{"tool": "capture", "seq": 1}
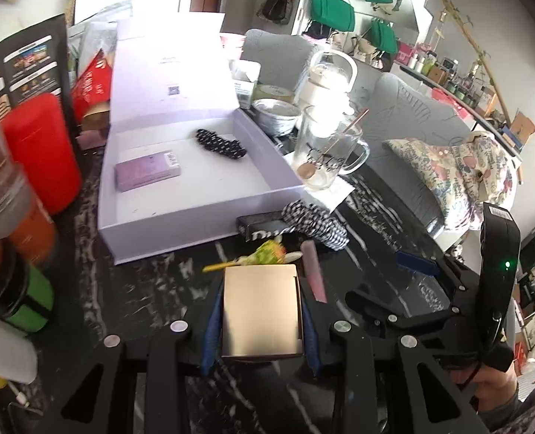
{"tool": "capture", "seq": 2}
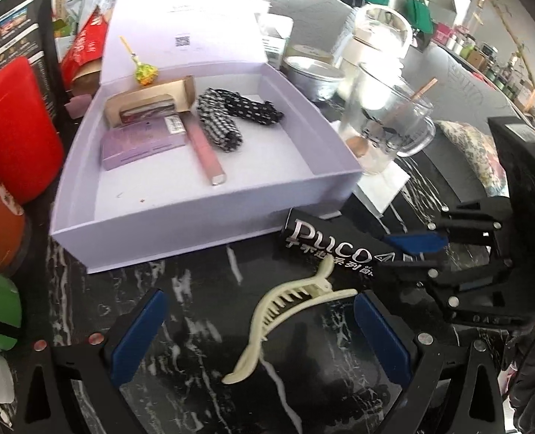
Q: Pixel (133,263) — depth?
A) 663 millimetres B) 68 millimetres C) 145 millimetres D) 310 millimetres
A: C
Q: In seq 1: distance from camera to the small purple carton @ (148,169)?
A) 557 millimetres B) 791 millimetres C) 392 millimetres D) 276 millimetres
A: D
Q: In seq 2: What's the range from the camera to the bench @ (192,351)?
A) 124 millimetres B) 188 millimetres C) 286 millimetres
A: A
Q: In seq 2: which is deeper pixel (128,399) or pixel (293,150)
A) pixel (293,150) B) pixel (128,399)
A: A
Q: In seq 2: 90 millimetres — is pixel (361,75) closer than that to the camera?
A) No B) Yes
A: A
